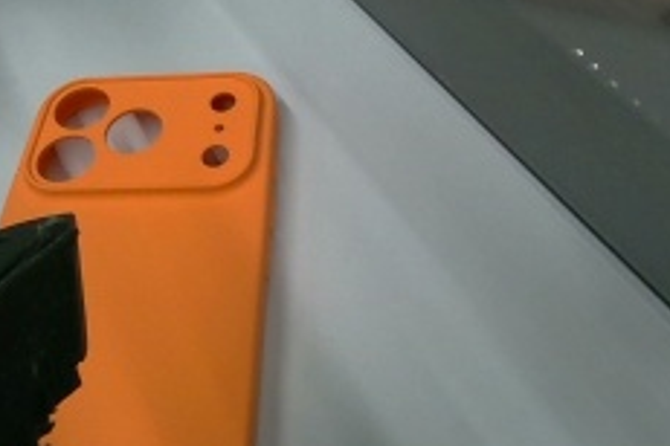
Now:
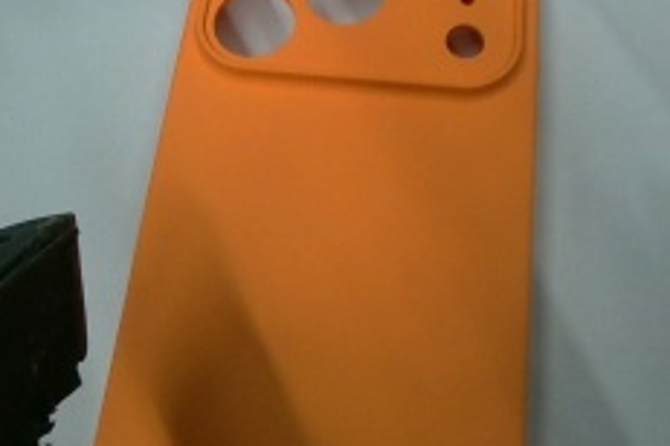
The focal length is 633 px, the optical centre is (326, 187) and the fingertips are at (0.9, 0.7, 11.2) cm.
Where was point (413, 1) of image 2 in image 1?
[180, 133]
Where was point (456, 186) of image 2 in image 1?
[206, 255]
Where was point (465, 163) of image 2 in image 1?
[213, 238]
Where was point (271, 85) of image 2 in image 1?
[76, 199]
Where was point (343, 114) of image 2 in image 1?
[127, 213]
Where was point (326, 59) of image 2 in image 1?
[115, 177]
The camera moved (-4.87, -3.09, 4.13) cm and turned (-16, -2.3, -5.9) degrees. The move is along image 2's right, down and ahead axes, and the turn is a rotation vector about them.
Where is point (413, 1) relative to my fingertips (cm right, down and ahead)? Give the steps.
In image 1: (180, 133)
Lens distortion: small
Without the rotation = (180, 133) rotated by (16, 2.3, 5.9) degrees = (214, -68)
Disparity in x = 214 - 413 = -199 px
Pixels from centre = 214 - 326 = -112 px
Depth = (focal length × move right - pixels from centre × move ahead) / disparity = (633 × (-4.87) - (-112) × 4.13) / (-199) = (-3082.71 - (-462.56)) / (-199) = -2620.15 / (-199) = 13.2 cm
Right of the camera = (x - centre x) × depth / focal length = (413 - 326) × 13.2 / 633 = 1.8 cm
Down from the camera = (y - centre y) × depth / focal length = (1 - 187) × 13.2 / 633 = -3.9 cm
From the fingertips = (right, down, depth) - fingertips = (1.8, -3.9, 13.2) - (0.9, 0.7, 11.2) = (0.9, -4.6, 2.0) cm
Between the fingers? no
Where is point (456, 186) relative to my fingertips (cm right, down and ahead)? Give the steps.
In image 1: (206, 255)
Lens distortion: small
Without the rotation = (206, 255) rotated by (16, 2.3, 5.9) degrees = (234, 66)
Disparity in x = 234 - 456 = -222 px
Pixels from centre = 234 - 326 = -92 px
Depth = (focal length × move right - pixels from centre × move ahead) / disparity = (633 × (-4.87) - (-92) × 4.13) / (-222) = (-3082.71 - (-379.96)) / (-222) = -2702.75 / (-222) = 12.2 cm
Right of the camera = (x - centre x) × depth / focal length = (456 - 326) × 12.2 / 633 = 2.5 cm
Down from the camera = (y - centre y) × depth / focal length = (186 - 187) × 12.2 / 633 = 0.0 cm
From the fingertips = (right, down, depth) - fingertips = (2.5, 0.0, 12.2) - (0.9, 0.7, 11.2) = (1.6, -0.7, 1.0) cm
Between the fingers? maybe
